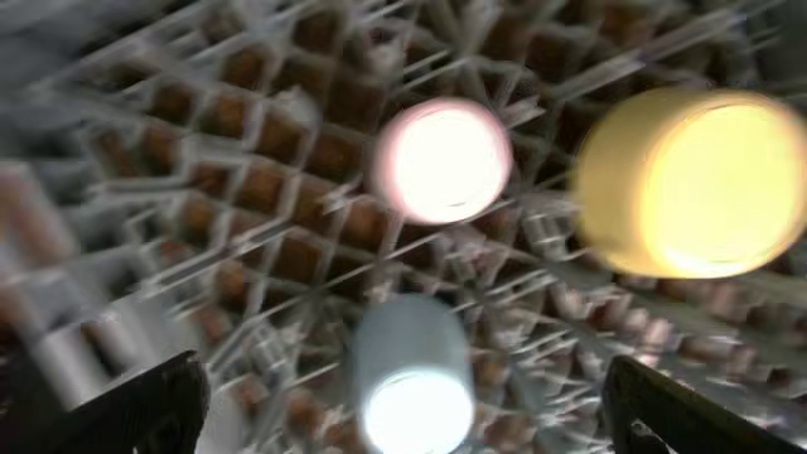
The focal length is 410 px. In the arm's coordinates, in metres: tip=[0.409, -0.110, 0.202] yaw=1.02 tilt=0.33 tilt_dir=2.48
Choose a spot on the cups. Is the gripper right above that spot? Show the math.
Cups: at (444, 160)
Going straight down, the gripper lands at: (390, 245)
Error right in the image ~ 0.023 m
Error up in the image ~ 0.055 m
Image right, in the arm's axes = (cos(yaw), sin(yaw)) = (cos(1.02), sin(1.02)) = (0.523, 0.852)
Image up, in the arm's axes = (-sin(yaw), cos(yaw)) = (-0.852, 0.523)
Move = error right * image right + error up * image up = 0.023 * (0.523, 0.852) + 0.055 * (-0.852, 0.523) = (-0.035, 0.048) m
New position = tip + move = (0.409, -0.110) + (-0.035, 0.048) = (0.374, -0.062) m
Distance to move = sqrt((-0.035)**2 + 0.048**2) = 0.059 m
Lined up (within 0.02 m)? 0.059 >= 0.02, so no
